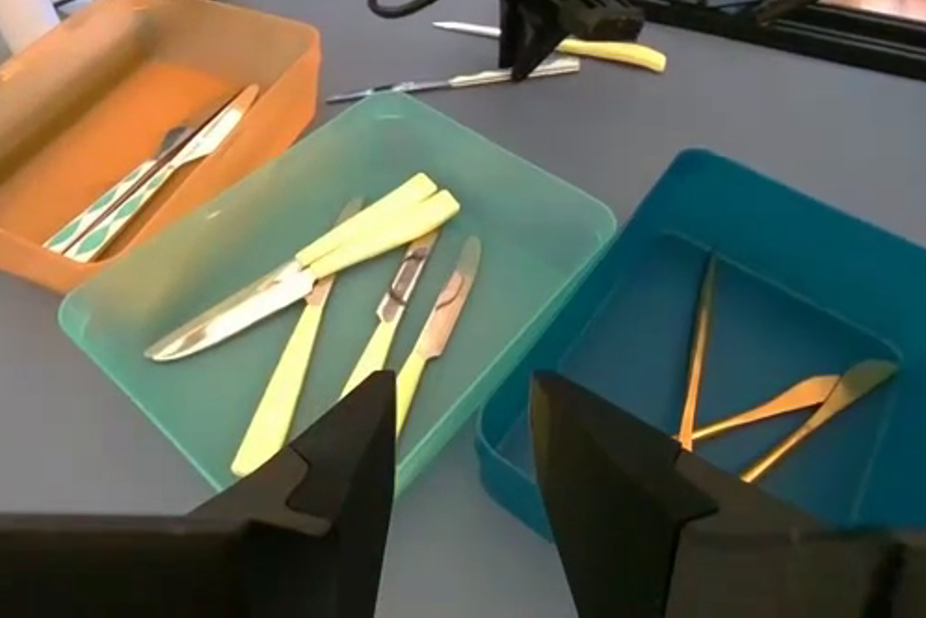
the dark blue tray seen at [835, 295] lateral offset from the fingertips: 26.0 centimeters right
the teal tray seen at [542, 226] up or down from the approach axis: down
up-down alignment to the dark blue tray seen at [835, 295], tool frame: 7.6 centimeters down
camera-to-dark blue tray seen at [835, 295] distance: 37.5 centimeters
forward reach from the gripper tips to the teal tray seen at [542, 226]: 29.1 centimeters
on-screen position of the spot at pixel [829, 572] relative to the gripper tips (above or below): below
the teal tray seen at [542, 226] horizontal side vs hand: right
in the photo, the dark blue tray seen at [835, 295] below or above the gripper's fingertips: above
